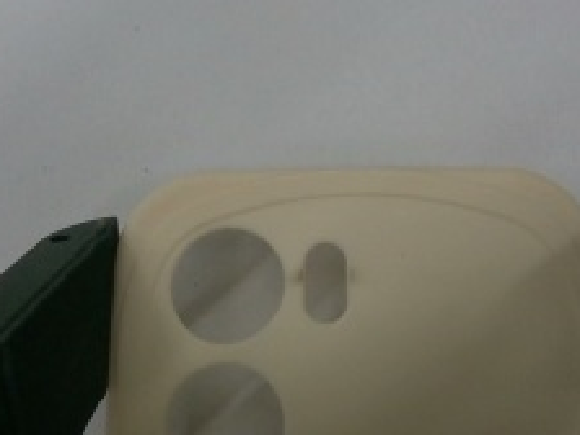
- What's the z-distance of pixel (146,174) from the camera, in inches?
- 5.0 inches
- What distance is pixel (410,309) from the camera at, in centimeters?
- 9.0 centimeters
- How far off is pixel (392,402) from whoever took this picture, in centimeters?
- 8.9 centimeters
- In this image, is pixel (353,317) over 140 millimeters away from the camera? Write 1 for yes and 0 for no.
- 0
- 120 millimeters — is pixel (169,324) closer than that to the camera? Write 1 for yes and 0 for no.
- 1
